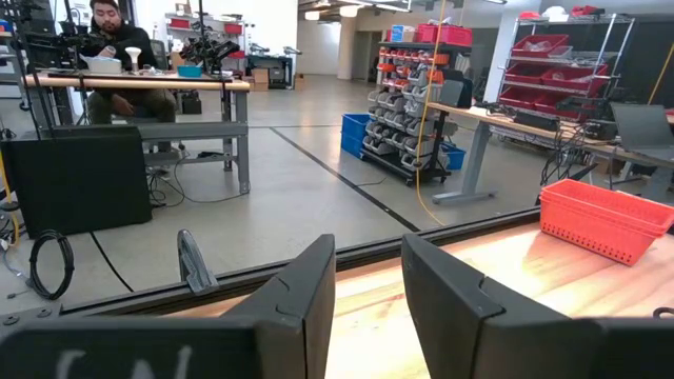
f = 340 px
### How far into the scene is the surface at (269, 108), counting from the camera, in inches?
228.1 in

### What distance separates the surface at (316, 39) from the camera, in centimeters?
596.9 cm

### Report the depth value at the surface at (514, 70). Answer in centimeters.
455.1 cm

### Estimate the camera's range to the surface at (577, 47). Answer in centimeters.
399.2 cm

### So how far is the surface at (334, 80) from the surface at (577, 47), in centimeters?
376.2 cm

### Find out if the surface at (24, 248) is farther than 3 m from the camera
no

